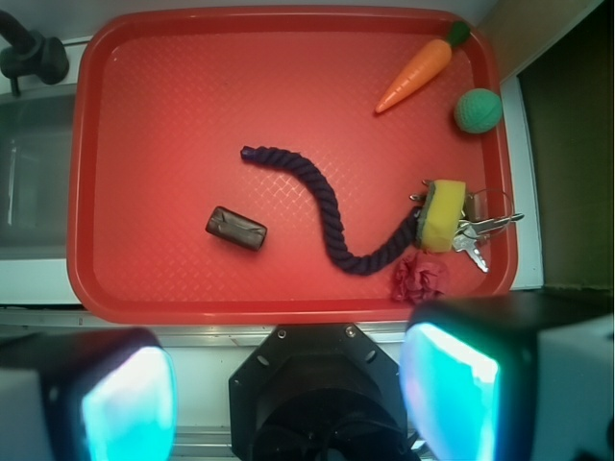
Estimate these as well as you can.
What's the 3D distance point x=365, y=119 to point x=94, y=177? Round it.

Around 11 inches

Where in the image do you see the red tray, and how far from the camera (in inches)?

x=192, y=77, 12 inches

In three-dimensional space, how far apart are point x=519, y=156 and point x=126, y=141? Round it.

Around 16 inches

